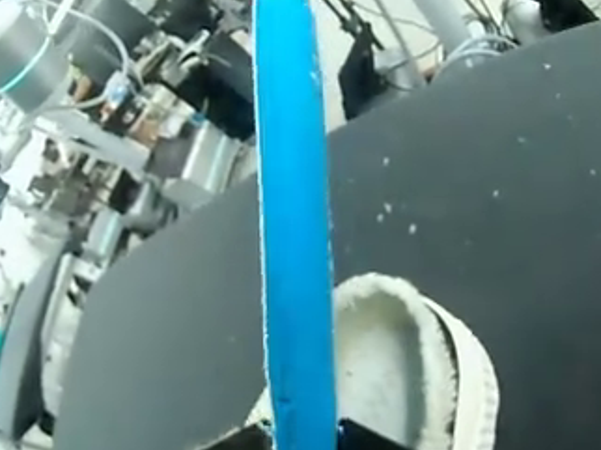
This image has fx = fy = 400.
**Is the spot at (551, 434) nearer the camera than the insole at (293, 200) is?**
Nope.

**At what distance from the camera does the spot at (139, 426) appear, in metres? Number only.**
0.294

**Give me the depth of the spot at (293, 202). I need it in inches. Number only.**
3.1

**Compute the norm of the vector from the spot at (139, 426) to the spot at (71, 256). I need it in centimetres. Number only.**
102.2

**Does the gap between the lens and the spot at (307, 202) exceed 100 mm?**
Nope.

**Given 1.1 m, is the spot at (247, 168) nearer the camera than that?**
Nope.

